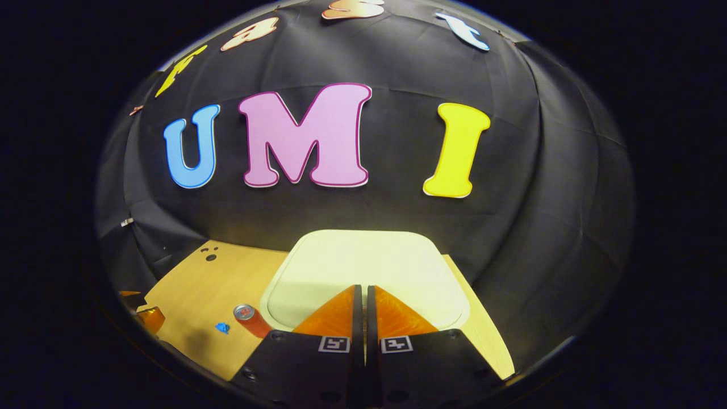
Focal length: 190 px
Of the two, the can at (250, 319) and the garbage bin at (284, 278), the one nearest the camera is the garbage bin.
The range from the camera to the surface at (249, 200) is 48 cm.
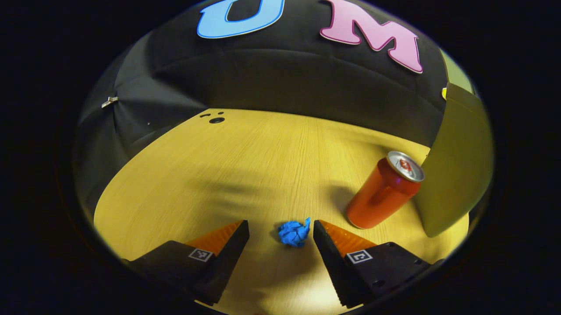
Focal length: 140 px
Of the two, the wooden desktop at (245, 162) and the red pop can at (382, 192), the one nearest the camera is the red pop can.
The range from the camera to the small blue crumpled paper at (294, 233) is 14 cm.
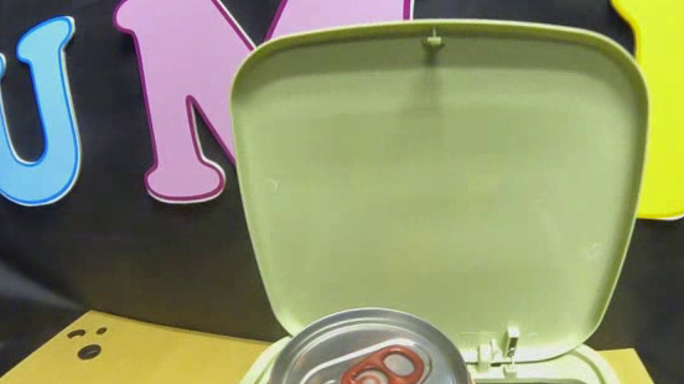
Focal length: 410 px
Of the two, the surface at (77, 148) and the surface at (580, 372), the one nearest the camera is the surface at (580, 372).
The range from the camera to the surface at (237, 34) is 36 cm.
